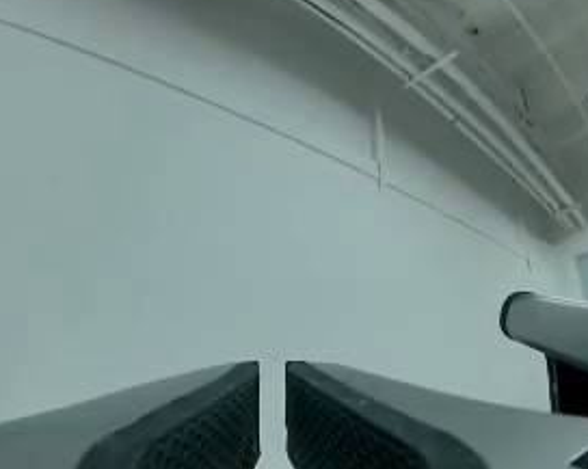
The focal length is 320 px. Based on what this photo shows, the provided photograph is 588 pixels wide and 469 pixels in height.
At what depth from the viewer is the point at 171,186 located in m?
1.17

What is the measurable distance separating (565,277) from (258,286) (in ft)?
15.24

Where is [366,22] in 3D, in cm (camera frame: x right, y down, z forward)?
(42.1, -117.1, 158.9)

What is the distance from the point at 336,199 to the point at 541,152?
281.9 cm

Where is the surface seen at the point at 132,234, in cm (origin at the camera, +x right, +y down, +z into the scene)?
(-54.7, 0.6, 103.6)

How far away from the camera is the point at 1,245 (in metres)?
0.77

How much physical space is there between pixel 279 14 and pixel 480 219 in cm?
229.0

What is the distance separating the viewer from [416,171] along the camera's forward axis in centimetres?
222.0

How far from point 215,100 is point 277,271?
828 millimetres

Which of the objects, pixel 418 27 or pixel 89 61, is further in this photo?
pixel 418 27

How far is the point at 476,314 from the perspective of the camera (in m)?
2.19

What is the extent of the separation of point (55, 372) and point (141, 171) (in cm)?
73.4

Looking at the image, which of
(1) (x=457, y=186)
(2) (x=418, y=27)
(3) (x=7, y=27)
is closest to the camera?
(3) (x=7, y=27)

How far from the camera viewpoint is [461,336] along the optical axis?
2013 mm

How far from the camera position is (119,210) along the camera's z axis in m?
1.03

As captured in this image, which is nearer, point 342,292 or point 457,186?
point 342,292

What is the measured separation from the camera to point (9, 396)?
0.69 m

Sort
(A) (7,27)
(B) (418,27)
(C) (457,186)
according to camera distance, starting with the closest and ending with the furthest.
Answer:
(A) (7,27)
(B) (418,27)
(C) (457,186)

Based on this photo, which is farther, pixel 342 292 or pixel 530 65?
pixel 530 65

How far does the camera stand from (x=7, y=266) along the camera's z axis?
2.521 feet

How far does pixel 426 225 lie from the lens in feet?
6.89

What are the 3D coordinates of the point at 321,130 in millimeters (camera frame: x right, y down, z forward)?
(155, -576, 1757)

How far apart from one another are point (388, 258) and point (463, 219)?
1.09 m
